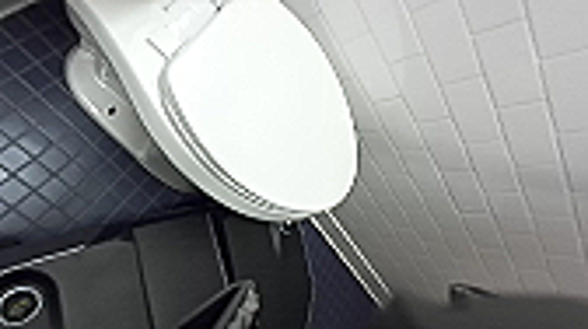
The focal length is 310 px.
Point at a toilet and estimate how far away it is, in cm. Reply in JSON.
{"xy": [204, 82], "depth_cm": 50.2}
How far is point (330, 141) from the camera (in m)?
0.69
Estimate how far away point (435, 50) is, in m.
0.57
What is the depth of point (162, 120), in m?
0.48
